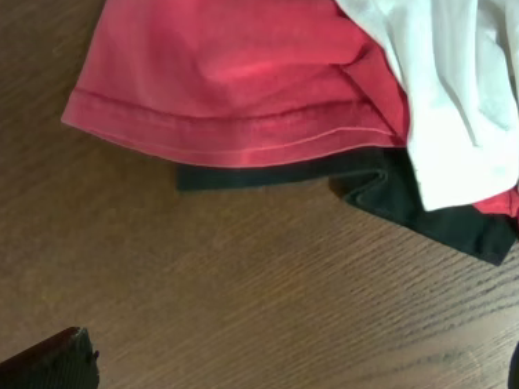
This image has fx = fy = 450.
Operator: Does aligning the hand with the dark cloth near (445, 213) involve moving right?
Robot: yep
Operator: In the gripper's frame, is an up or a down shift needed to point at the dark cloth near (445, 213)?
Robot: down
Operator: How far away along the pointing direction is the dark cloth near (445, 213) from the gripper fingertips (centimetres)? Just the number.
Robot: 10.6
